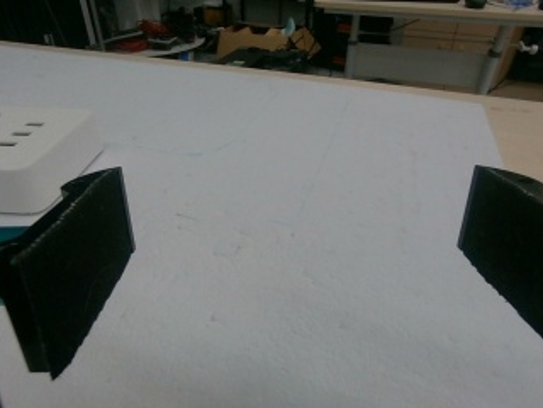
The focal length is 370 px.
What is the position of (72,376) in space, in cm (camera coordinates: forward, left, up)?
(13.2, 7.2, -6.3)

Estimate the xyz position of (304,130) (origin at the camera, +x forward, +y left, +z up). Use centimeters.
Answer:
(30.7, -2.7, 6.1)

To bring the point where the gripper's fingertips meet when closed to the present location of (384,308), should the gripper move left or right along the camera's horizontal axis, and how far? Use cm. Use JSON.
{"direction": "right", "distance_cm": 4.2}

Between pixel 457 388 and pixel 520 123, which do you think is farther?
pixel 520 123

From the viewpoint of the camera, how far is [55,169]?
21.3cm

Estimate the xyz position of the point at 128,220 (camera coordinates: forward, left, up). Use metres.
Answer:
(0.096, 0.038, -0.004)

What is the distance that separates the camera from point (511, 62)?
6.873 feet

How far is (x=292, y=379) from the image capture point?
0.13 metres

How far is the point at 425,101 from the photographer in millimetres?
370

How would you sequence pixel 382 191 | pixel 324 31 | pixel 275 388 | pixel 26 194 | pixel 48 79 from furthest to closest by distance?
pixel 324 31
pixel 48 79
pixel 382 191
pixel 26 194
pixel 275 388

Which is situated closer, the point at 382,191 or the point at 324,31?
the point at 382,191

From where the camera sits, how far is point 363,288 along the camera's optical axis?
169 millimetres

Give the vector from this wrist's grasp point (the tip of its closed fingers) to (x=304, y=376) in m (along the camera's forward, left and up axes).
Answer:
(0.022, -0.005, -0.056)

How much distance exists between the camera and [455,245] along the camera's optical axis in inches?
7.66

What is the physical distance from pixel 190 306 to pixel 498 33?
179.7 cm

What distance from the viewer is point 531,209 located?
2.93 inches

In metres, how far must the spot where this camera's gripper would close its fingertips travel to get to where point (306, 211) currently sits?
0.10

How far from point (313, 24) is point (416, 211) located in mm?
2791

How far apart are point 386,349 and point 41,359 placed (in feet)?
0.40

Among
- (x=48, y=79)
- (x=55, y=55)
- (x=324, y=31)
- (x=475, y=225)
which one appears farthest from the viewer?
(x=324, y=31)

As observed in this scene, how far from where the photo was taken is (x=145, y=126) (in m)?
0.31

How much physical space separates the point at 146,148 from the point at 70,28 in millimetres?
2010

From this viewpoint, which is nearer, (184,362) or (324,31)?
(184,362)

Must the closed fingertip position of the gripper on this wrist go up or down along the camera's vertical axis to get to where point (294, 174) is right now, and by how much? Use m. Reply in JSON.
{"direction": "up", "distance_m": 0.026}

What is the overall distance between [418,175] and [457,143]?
0.07 metres

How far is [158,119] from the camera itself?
319mm

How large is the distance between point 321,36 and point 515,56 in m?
1.24
